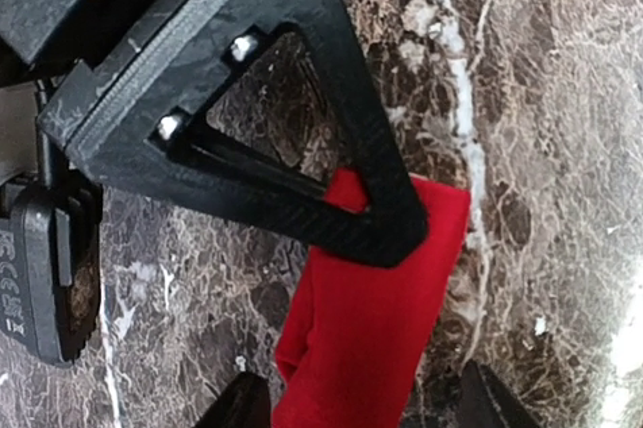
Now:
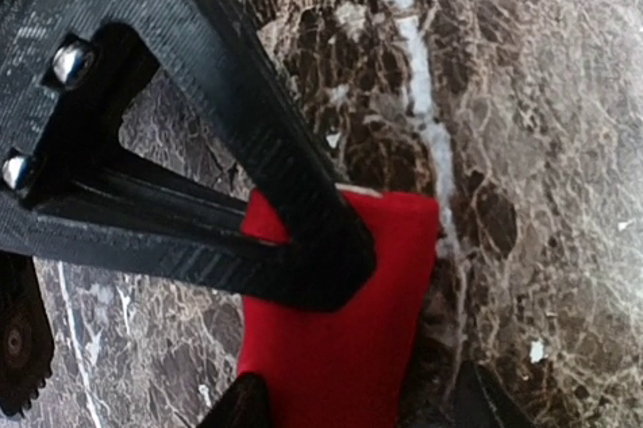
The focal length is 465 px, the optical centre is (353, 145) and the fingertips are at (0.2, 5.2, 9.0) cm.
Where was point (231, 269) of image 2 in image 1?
[325, 225]
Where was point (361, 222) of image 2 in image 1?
[423, 201]
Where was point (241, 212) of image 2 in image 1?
[321, 188]
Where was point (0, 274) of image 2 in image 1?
[87, 227]
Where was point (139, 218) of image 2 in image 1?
[252, 179]
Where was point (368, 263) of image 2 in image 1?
[423, 233]
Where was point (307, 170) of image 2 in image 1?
[395, 156]
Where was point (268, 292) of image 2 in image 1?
[347, 247]
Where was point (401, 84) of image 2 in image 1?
[449, 110]
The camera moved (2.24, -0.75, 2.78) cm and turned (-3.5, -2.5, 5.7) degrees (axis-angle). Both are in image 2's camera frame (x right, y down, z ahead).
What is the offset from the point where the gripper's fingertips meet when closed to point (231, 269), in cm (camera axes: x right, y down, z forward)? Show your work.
Same point in image 1: (325, 225)
Lens distortion: small
Corrected for the turn = (325, 225) rotated by (3.5, 2.5, -5.7) degrees = (352, 197)
Parallax in x = 352 - 231 = 121 px
Pixels from centre = 352 - 353 = -1 px
Depth = (focal length * move right - pixels from centre * move ahead) / parallax = (465 * 2.24 - (-1) * 2.78) / 121 = (1041.6 - (-2.78)) / 121 = 1044.38 / 121 = 8.6 cm
Right of the camera: about -2.4 cm
Down from the camera: about 2.4 cm
Offset = (right, down, depth) - fingertips = (-2.4, 2.4, 8.6) - (0.2, 5.2, 9.0) = (-2.6, -2.8, -0.4) cm
Between the fingers? no
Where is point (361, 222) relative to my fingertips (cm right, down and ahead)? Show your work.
Same point in image 1: (423, 201)
Lens distortion: small
Corrected for the turn = (423, 201) rotated by (3.5, 2.5, -5.7) degrees = (447, 164)
Parallax in x = 447 - 361 = 86 px
Pixels from centre = 447 - 353 = 94 px
Depth = (focal length * move right - pixels from centre * move ahead) / parallax = (465 * 2.24 - 94 * 2.78) / 86 = (1041.6 - 261.32) / 86 = 780.28 / 86 = 9.1 cm
Right of the camera = (x - centre x) * depth / focal length = (361 - 353) * 9.1 / 465 = 0.2 cm
Down from the camera = (y - centre y) * depth / focal length = (222 - 145) * 9.1 / 465 = 1.5 cm
Offset = (right, down, depth) - fingertips = (0.2, 1.5, 9.1) - (0.2, 5.2, 9.0) = (0.0, -3.7, 0.1) cm
Between the fingers? no
